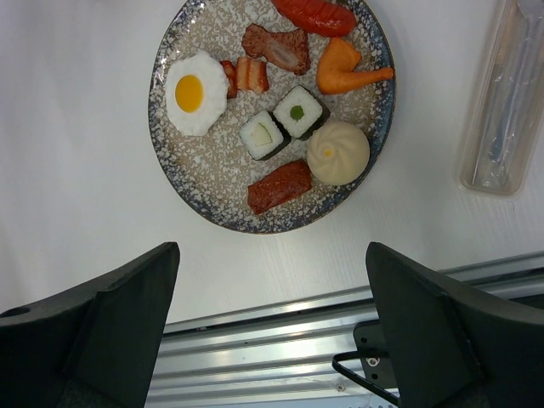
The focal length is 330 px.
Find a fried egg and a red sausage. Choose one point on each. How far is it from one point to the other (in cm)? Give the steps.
Fried egg: pixel (197, 81), depth ≈ 35.3 cm
Red sausage: pixel (321, 17), depth ≈ 30.0 cm
Difference in the image plane ≈ 13.1 cm
Depth difference = 35.3 − 30.0 = 5.3 cm
Straight-line distance = √(difference in the image plane² + depth difference²) = √(13.1² + 5.3²) = 14.1 cm
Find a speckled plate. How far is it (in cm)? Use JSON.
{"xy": [210, 169], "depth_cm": 38.4}
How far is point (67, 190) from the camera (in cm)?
47.5
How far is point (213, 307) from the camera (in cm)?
41.3
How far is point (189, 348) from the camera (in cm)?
43.3
